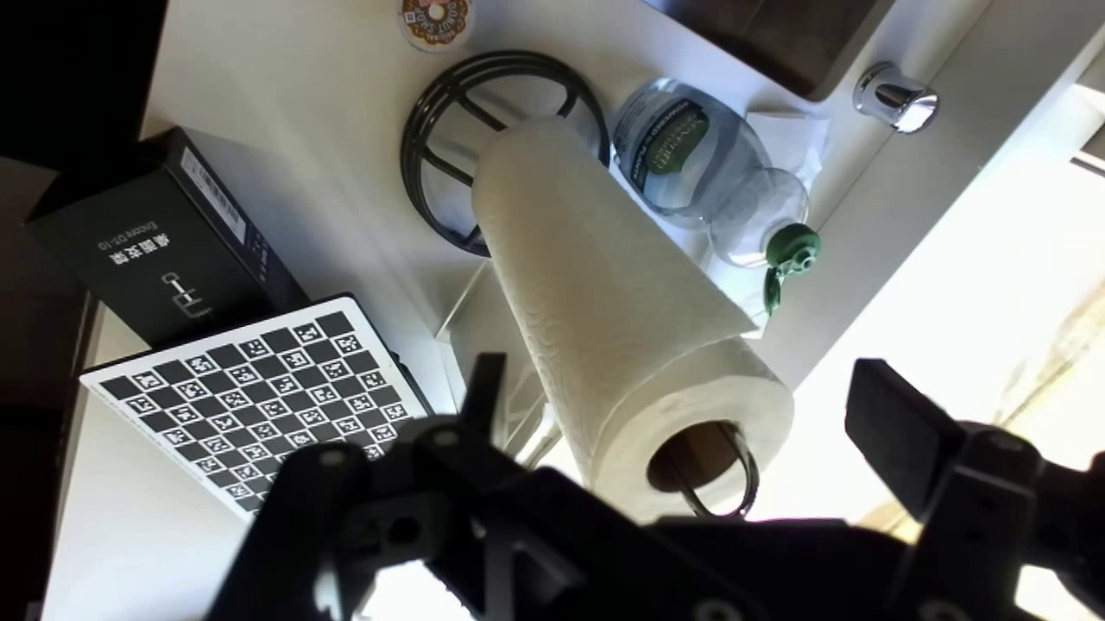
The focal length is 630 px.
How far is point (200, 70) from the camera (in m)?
0.398
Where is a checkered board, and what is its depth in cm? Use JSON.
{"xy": [289, 382], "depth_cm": 46.0}
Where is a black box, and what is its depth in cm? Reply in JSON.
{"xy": [140, 221], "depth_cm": 37.7}
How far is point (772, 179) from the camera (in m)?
0.382
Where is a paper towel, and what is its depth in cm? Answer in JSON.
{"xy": [650, 369], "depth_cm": 22.7}
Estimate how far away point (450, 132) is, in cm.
46.3
